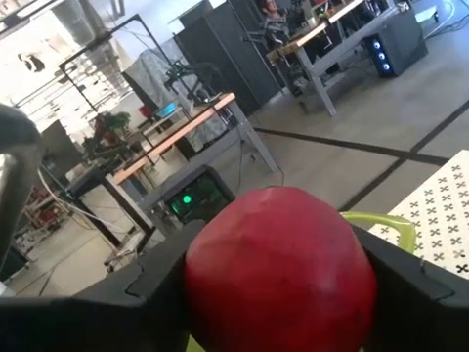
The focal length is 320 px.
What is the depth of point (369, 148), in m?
2.482
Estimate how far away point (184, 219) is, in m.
2.764
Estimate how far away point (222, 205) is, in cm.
283.5
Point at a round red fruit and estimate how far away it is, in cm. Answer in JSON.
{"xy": [277, 264], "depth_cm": 6.6}
